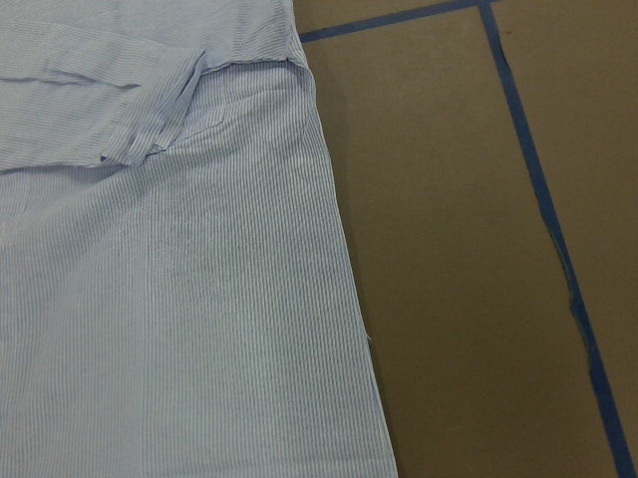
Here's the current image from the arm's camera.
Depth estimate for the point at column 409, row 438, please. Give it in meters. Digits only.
0.29
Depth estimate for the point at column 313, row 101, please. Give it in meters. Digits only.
0.36
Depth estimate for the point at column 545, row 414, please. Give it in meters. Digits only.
0.28
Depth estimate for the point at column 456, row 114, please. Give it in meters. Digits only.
0.35
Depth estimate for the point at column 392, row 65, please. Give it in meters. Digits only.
0.37
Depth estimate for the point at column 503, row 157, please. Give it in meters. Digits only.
0.33
